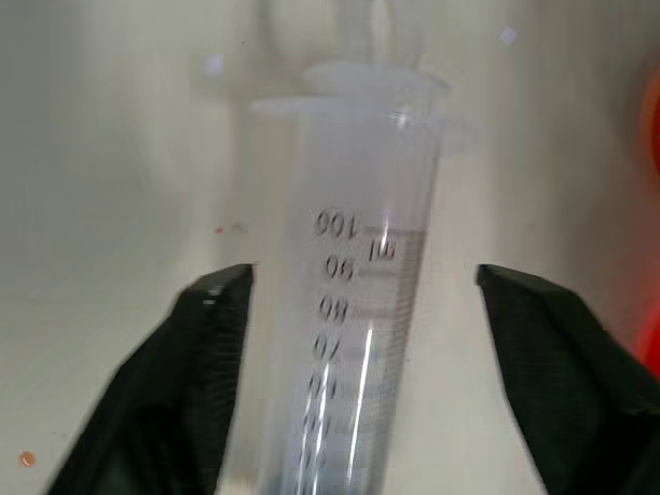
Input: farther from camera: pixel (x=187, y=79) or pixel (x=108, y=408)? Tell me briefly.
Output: Looks like pixel (x=187, y=79).
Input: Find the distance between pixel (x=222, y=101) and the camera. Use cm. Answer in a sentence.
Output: It's roughly 12.6 cm from the lens.
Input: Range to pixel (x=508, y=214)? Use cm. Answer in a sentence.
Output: It's about 14.3 cm away.
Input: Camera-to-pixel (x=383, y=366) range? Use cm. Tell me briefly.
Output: Approximately 10.5 cm.
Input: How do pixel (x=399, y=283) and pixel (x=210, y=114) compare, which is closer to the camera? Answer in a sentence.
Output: Pretty sure it's pixel (x=399, y=283).
